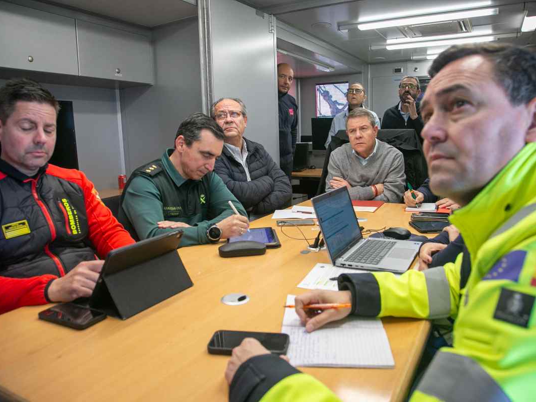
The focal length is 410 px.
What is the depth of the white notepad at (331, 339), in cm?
94.6
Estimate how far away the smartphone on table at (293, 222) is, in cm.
224.8
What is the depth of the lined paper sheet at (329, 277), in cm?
139.6
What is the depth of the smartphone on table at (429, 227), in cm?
212.3
